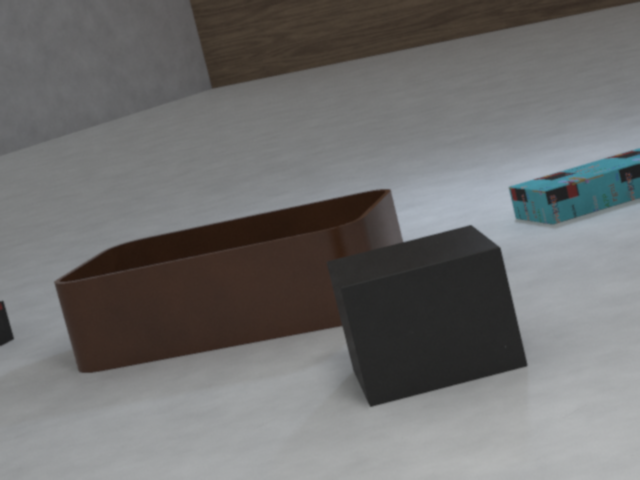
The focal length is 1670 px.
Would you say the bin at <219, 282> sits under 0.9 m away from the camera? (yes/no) No
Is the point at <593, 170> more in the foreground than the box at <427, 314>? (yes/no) No
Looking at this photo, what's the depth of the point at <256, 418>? 1.25 m
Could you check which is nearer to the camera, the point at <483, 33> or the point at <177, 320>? The point at <177, 320>
